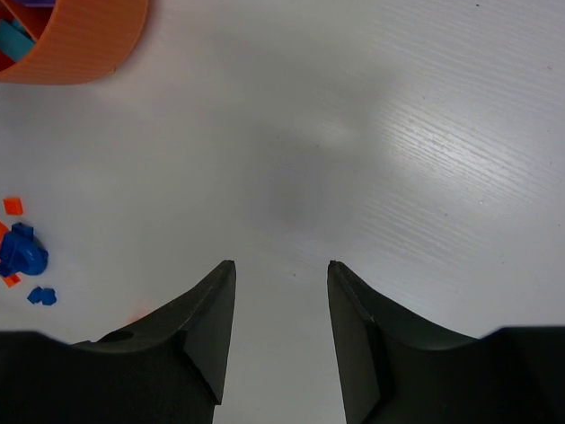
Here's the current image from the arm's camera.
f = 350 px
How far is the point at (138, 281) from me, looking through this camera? Around 0.335 meters.
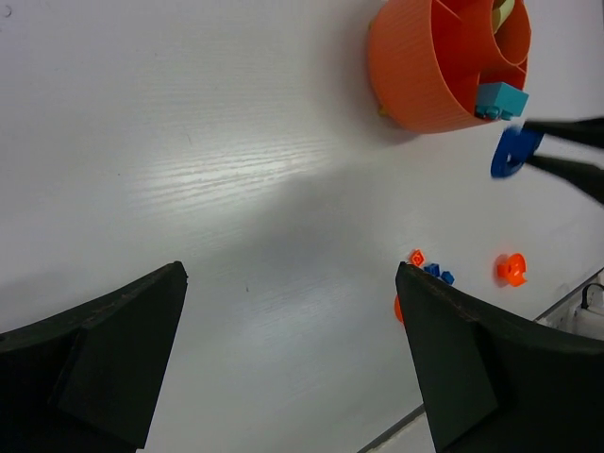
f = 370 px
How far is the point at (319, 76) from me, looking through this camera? Around 0.349 meters.
